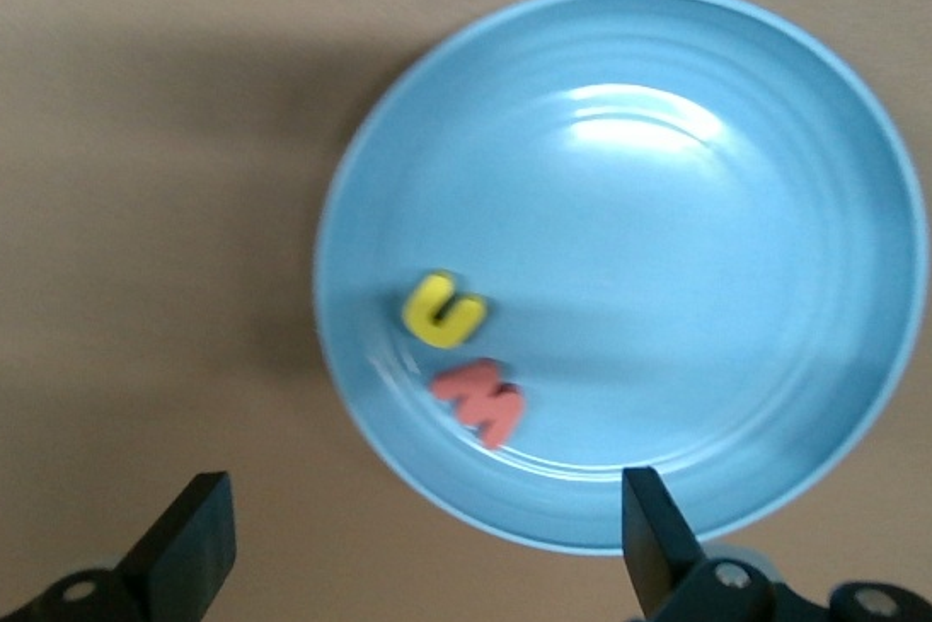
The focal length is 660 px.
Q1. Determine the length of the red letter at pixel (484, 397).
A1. Around 1.3 inches long.

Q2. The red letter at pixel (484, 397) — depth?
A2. Maybe 9.5 inches.

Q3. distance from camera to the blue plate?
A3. Around 9.0 inches.

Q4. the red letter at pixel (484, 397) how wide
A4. 0.9 inches, roughly.

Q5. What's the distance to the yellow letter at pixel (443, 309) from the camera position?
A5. 9.3 inches or so.

